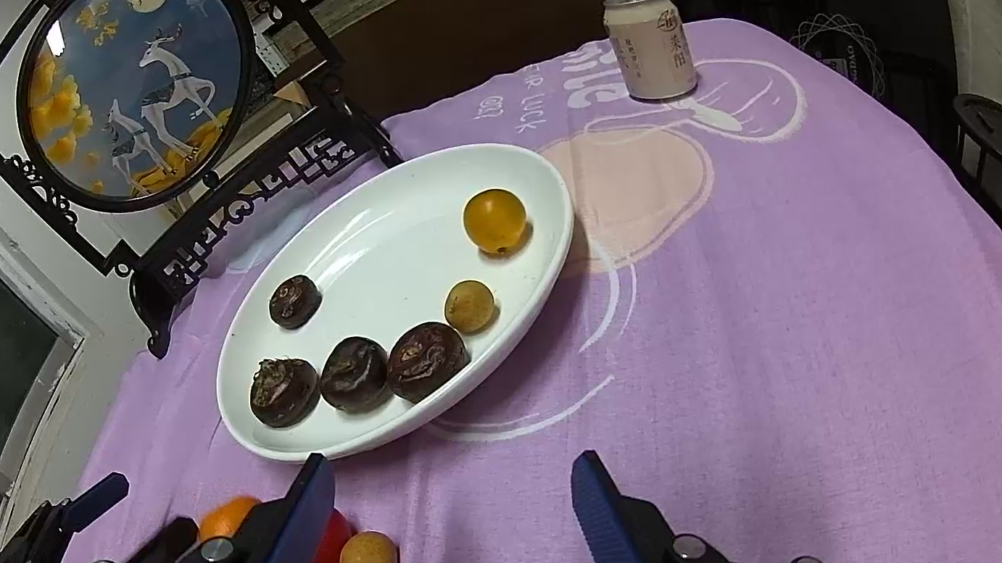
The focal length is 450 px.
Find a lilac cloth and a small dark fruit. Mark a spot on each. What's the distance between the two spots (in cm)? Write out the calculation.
Lilac cloth: pixel (789, 335), depth: about 14.5 cm
Small dark fruit: pixel (427, 355), depth: about 20.2 cm
Difference across the image: about 15.0 cm
Depth difference = 20.2 - 14.5 = 5.7 cm
Straight-line distance = sqrt(difference across the image^2 + depth difference^2) = sqrt(15.0^2 + 5.7^2) = 16.0 cm
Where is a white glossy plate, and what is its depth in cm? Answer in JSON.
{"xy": [383, 257], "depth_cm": 32.2}
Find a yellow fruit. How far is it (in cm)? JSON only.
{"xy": [367, 555], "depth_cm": 16.5}
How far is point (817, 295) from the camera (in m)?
0.15
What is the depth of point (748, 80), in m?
0.25
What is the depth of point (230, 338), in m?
0.30
